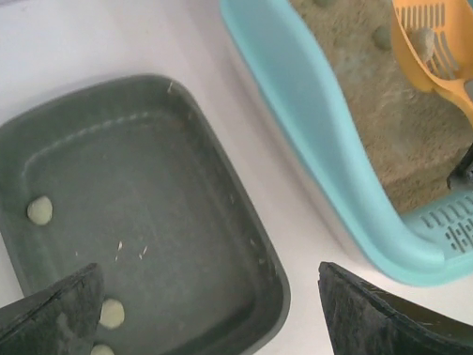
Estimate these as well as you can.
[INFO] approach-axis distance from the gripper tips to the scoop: 286 mm
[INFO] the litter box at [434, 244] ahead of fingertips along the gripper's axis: 143 mm
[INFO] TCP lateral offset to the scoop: Right 257 mm
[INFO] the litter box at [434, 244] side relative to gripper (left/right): Right
